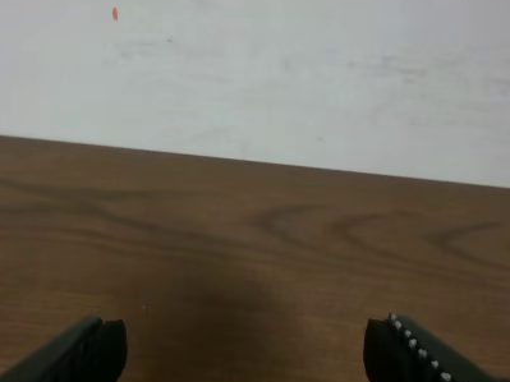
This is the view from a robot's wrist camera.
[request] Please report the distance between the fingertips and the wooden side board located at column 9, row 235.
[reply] Around 0.406 meters.
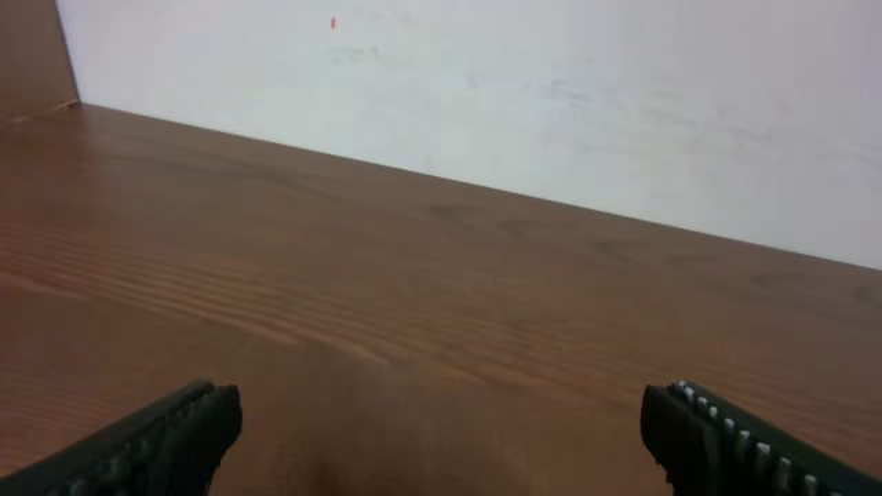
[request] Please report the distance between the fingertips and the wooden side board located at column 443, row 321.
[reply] Around 0.292 meters.
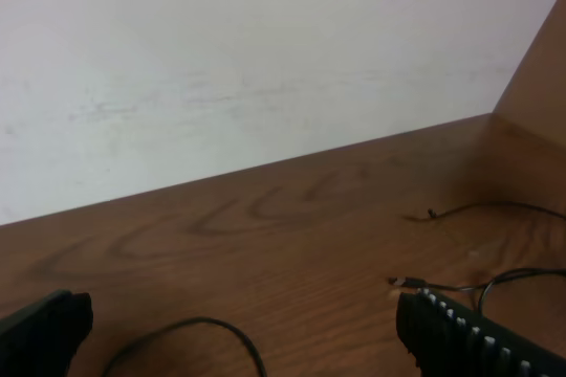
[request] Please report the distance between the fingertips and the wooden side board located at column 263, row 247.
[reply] Around 0.389 meters.
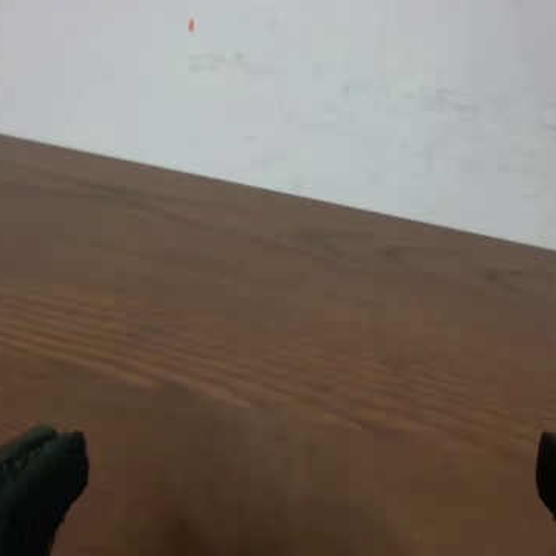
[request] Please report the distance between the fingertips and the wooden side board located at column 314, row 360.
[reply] Around 0.292 meters.
